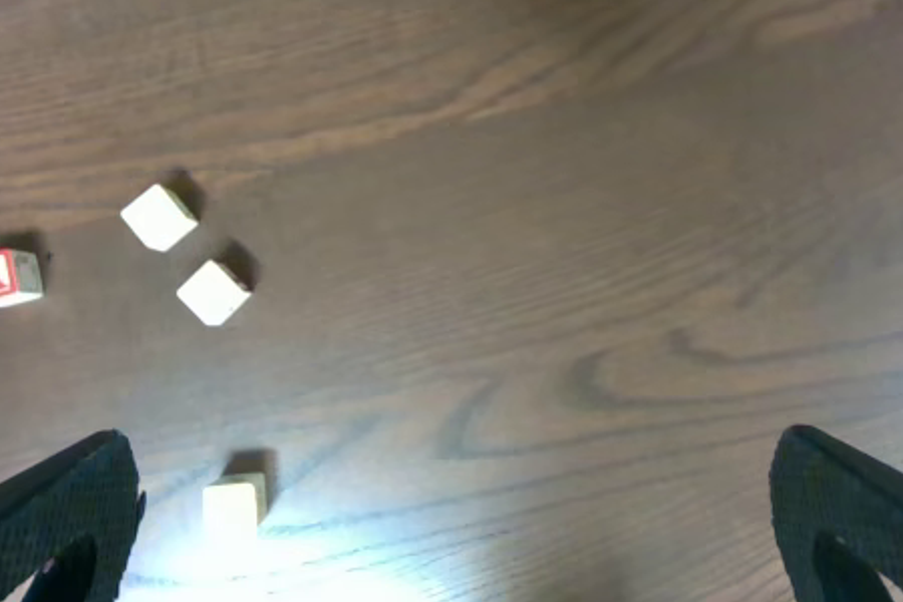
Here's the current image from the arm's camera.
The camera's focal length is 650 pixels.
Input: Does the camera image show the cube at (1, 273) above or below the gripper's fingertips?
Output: The cube at (1, 273) appears above the gripper's fingertips in the camera image.
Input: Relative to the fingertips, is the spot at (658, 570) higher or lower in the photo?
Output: The spot at (658, 570) is lower in the photo.
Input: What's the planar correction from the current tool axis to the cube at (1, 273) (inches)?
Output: To line the gripper up with the cube at (1, 273) in its own frame, it should move 11.1 inches left and 4.7 inches down.
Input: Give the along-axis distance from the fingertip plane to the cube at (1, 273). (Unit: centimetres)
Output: In the gripper's forward direction, the gap from the tips to the cube at (1, 273) measures 29.0 centimetres.
